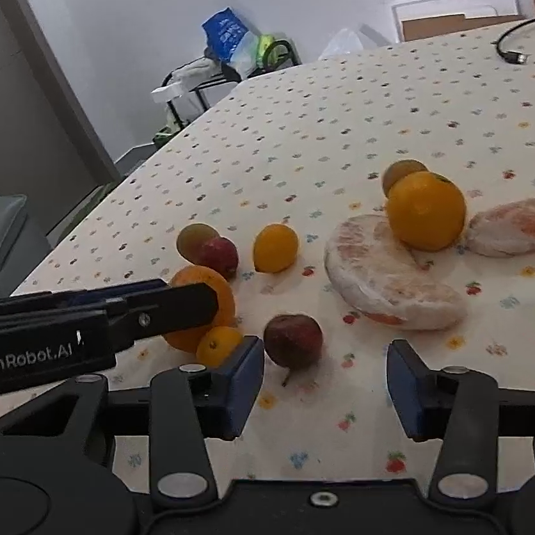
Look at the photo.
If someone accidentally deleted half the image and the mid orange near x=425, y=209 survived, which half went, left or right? left
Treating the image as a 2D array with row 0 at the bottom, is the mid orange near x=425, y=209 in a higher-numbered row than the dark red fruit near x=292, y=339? yes
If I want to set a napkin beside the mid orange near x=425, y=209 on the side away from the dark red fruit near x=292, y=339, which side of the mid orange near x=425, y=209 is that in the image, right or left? right
